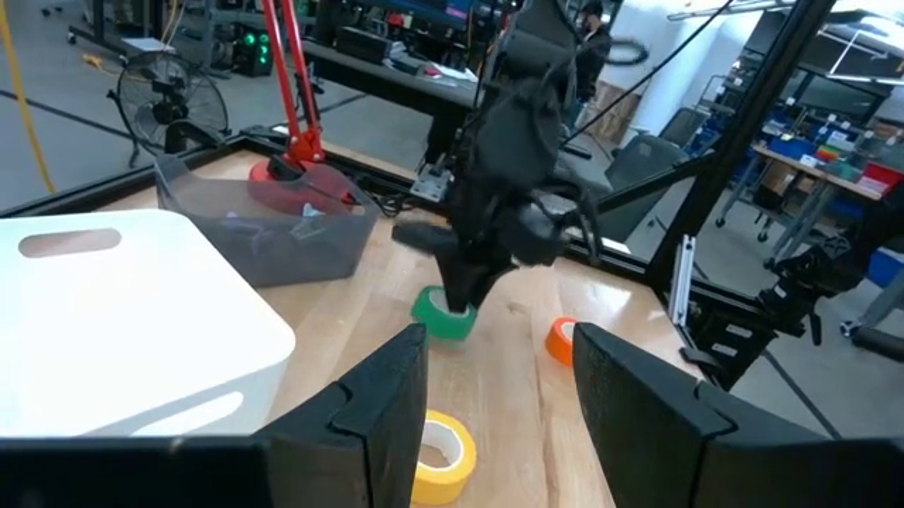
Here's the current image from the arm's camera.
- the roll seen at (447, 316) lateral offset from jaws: Left: 2.0 centimeters
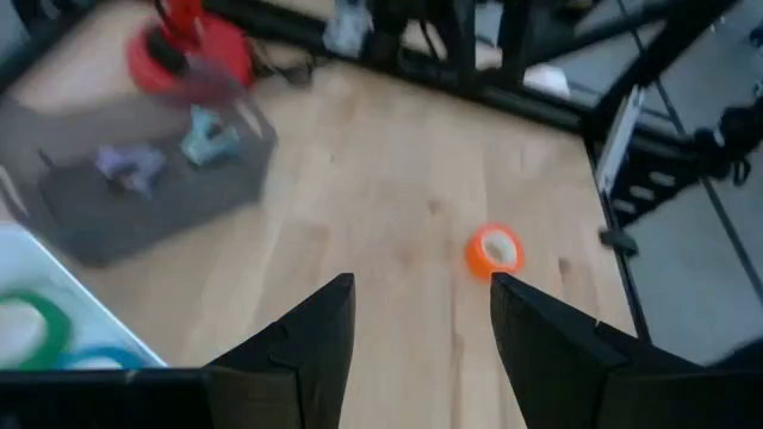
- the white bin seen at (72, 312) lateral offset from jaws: Left: 24.8 centimeters
